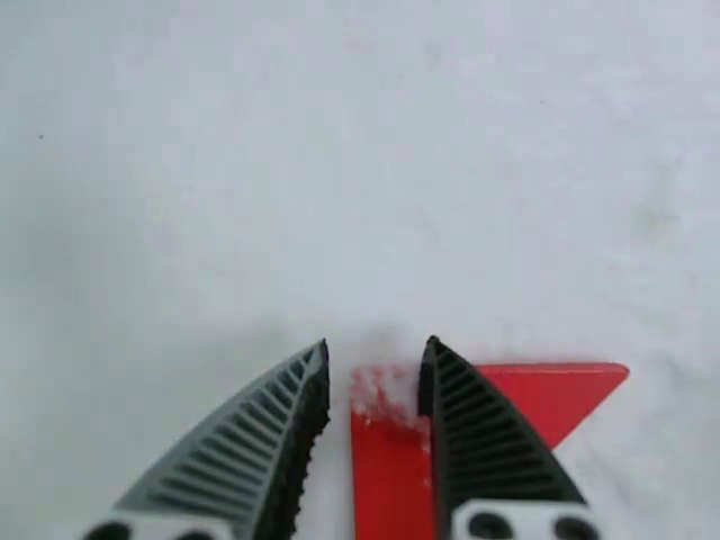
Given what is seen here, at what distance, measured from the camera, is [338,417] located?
0.532 feet

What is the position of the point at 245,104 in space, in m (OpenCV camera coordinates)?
(-0.037, -0.055, 0.165)

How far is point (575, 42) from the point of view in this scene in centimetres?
15.0

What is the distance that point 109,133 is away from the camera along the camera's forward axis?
172 millimetres

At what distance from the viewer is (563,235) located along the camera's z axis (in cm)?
15.2

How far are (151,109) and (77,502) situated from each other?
0.138 m

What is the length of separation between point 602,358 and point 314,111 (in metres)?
0.116

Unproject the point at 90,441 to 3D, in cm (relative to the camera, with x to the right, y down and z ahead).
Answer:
(-9.3, 5.8, 17.6)

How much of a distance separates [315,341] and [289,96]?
79 millimetres

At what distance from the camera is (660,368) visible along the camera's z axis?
5.87 inches

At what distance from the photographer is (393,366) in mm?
159

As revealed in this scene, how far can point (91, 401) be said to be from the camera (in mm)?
176

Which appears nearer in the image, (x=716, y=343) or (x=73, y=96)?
(x=716, y=343)

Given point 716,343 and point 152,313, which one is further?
point 152,313

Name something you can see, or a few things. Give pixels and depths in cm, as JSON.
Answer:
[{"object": "red triangle", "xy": [388, 461], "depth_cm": 15.5}]

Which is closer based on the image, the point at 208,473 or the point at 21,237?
the point at 208,473

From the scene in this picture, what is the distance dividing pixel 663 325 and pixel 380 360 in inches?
3.30

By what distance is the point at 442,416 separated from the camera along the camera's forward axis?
0.103 meters
